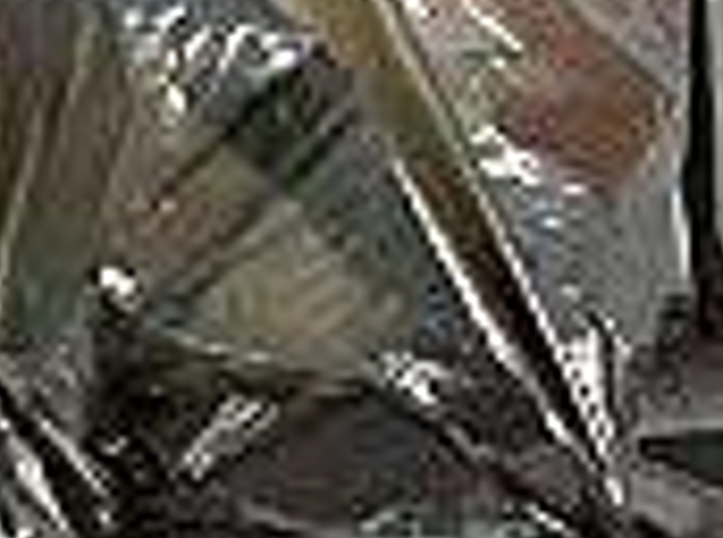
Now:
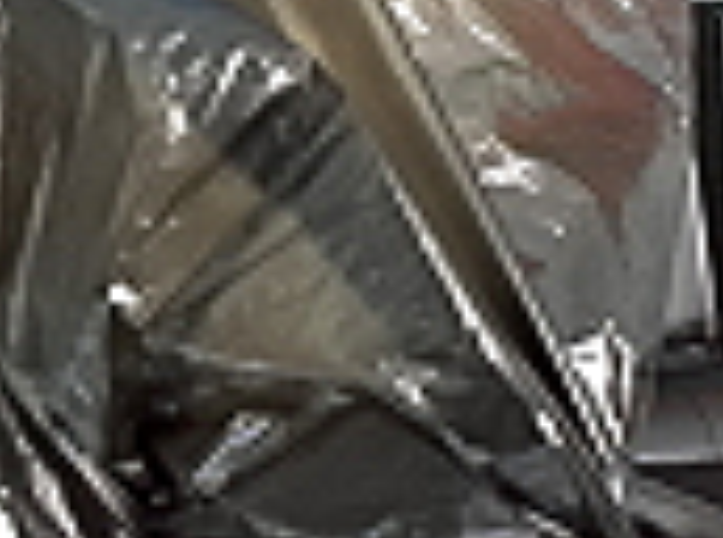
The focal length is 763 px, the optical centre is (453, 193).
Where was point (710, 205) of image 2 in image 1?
[690, 181]
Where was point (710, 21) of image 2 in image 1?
out of view
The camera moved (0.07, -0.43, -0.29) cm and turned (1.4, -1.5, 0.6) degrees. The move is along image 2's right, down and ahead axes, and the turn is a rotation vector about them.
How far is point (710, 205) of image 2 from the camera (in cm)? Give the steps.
Same point in image 1: (690, 181)
Lens distortion: small
With the camera's turn undone = (690, 181) rotated by (-1.4, 1.5, -0.6) degrees = (712, 197)
Parallax in y = 197 - 205 = -8 px, too small to triangulate
Depth ≈ 53.7 cm
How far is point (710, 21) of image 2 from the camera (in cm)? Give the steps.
Same point in image 1: out of view, so can't triangulate
Depth ≈ 55.2 cm
